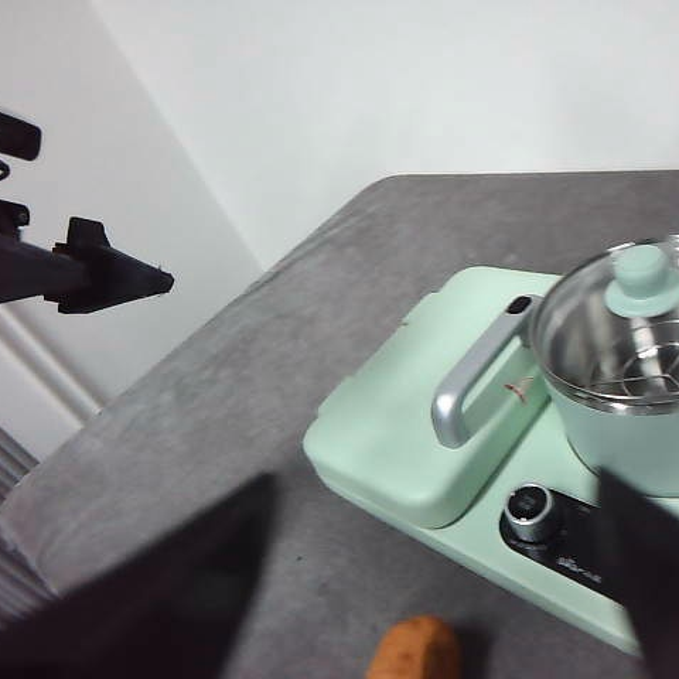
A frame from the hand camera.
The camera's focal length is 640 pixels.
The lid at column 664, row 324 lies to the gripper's right.
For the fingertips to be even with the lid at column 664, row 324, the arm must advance 10.5 inches.
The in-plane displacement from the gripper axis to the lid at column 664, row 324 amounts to 5.7 inches to the right and 2.5 inches down.
